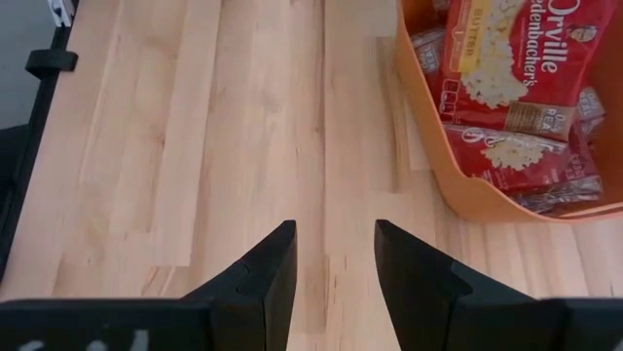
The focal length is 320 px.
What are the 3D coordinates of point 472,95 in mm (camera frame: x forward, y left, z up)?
(276, -144, 73)

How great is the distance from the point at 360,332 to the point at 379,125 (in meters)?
0.22

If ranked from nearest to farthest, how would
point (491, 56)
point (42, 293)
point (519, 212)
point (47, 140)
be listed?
1. point (519, 212)
2. point (491, 56)
3. point (42, 293)
4. point (47, 140)

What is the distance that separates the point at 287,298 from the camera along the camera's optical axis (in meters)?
0.09

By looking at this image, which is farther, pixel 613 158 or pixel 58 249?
pixel 58 249

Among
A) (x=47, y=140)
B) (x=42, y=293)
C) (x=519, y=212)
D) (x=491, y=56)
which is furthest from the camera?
(x=47, y=140)

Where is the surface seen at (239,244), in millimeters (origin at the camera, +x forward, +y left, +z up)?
(326, 73, -69)

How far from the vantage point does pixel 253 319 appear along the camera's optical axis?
5.4cm

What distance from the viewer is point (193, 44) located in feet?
1.31

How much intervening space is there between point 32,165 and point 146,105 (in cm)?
14.3

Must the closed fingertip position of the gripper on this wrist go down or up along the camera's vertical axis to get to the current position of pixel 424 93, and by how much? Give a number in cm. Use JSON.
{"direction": "up", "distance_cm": 9.7}

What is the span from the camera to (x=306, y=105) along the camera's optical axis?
36.9cm

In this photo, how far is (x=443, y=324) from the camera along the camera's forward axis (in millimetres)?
61

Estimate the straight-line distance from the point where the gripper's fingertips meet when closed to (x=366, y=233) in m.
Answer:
0.23

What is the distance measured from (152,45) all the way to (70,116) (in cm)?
13.1

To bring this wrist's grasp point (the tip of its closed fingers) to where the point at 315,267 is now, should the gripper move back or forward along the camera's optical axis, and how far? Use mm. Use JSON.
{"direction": "forward", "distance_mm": 208}

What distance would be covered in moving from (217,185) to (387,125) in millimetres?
203

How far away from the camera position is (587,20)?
0.786 feet

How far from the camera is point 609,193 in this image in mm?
265

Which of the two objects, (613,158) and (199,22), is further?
(199,22)

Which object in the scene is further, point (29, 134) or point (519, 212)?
point (29, 134)

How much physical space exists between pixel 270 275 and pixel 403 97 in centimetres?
34.3

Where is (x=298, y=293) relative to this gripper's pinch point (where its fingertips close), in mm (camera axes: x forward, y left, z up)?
(201, 22, -97)

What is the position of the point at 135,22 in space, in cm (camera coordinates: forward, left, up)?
(41.1, 23.0, 20.4)

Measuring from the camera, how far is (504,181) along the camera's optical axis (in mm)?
274

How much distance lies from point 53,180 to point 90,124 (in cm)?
7.5

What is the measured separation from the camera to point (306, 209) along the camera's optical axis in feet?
1.10
